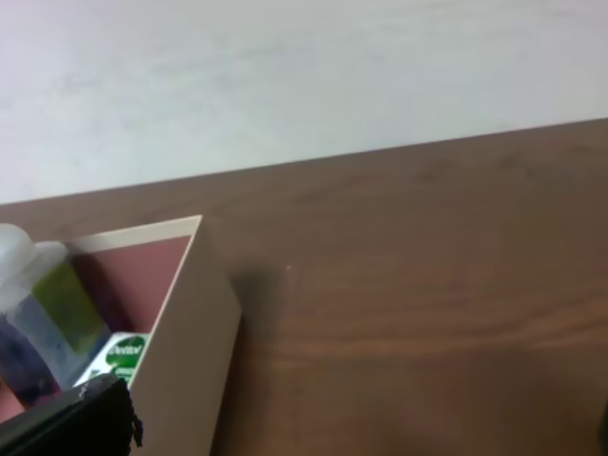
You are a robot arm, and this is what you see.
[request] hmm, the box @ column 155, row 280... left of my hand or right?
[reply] left
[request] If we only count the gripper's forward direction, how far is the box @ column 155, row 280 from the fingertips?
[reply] 0.257 metres
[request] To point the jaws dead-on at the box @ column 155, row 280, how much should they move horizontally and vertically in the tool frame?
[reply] 0.159 metres to the left / 0.112 metres down
